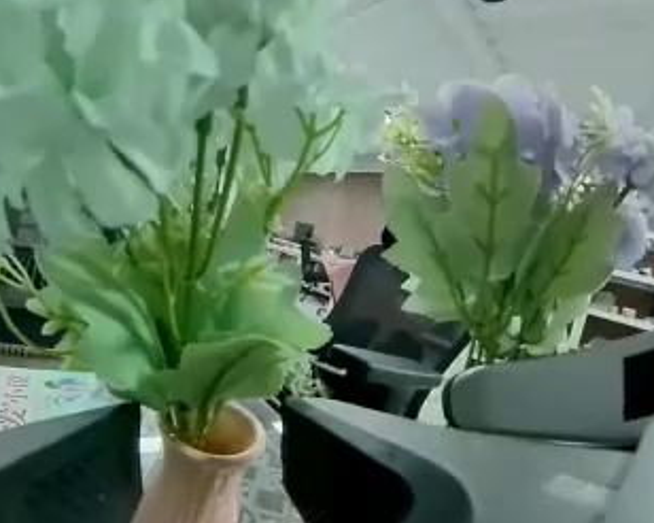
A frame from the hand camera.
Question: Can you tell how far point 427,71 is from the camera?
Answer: Somewhere near 2838mm.

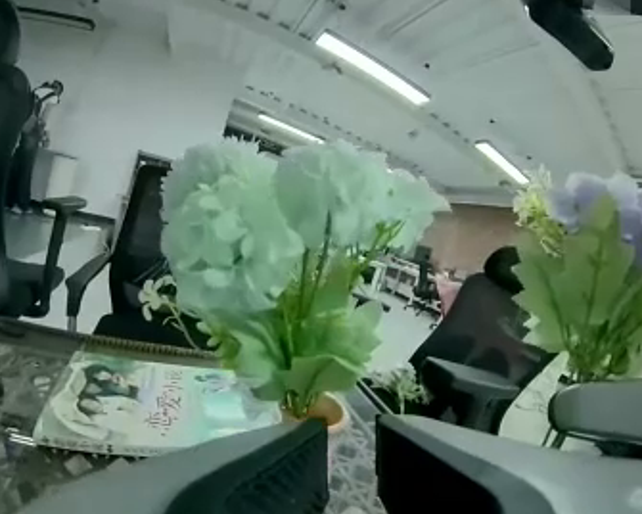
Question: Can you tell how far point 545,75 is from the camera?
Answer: Somewhere near 1856mm.

